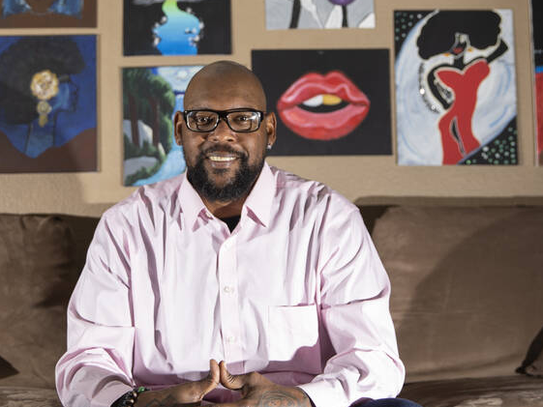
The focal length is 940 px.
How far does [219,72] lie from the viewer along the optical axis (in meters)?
2.18

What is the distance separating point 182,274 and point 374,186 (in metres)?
1.31

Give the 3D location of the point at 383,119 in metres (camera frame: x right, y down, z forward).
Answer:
(0.39, -0.29, 3.29)

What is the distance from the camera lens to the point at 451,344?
9.31 feet

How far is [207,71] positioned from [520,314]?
4.21 ft

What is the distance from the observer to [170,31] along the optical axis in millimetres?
3234

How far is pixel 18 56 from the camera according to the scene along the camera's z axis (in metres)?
3.20

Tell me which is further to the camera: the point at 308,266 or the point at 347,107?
the point at 347,107

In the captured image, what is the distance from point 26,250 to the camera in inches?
112

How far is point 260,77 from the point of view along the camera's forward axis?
3.25m

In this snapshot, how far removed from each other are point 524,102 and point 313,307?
62.4 inches

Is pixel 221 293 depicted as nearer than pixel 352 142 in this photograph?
Yes

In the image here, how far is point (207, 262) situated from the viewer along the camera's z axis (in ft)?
6.99

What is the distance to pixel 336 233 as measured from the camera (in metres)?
2.12

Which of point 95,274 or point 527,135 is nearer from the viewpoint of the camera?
point 95,274

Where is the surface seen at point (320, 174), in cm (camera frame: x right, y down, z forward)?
(17, -10, 328)

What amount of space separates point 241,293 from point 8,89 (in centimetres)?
150

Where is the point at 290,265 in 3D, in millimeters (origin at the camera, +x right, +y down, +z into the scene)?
(42, 137, 2105)

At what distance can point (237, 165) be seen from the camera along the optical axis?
7.12 ft

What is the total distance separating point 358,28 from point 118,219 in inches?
58.3

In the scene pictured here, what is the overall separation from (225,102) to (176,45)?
1149mm
